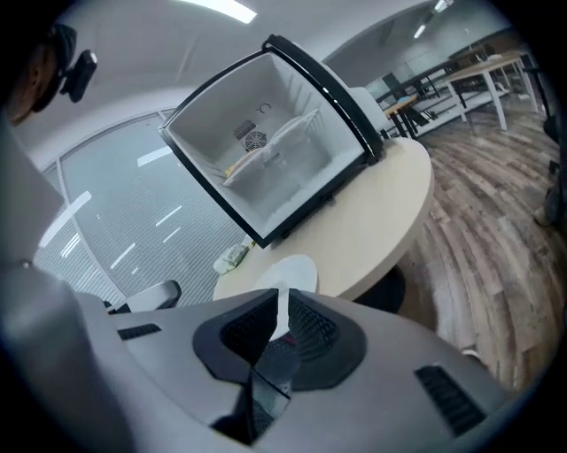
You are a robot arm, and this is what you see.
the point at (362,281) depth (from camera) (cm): 12.9
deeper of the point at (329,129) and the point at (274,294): point at (329,129)
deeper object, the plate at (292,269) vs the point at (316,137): point at (316,137)
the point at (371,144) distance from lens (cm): 29.1
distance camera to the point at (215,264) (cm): 55.8
